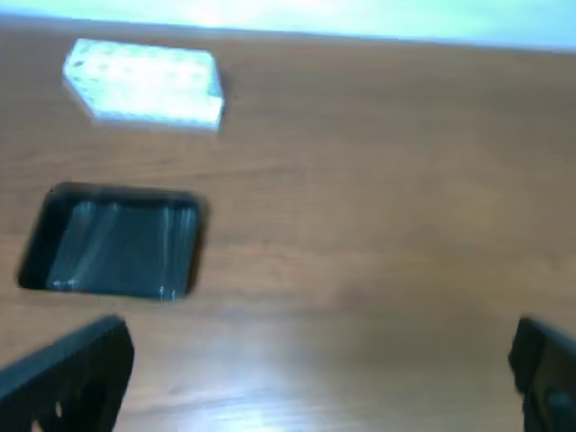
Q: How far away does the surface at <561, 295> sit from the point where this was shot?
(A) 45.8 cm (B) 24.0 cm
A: (A)
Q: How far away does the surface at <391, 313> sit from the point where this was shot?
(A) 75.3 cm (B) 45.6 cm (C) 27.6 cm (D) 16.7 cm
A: (B)
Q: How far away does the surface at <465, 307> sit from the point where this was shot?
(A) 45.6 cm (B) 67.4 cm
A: (A)
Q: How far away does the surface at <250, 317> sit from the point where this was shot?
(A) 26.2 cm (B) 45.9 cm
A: (B)
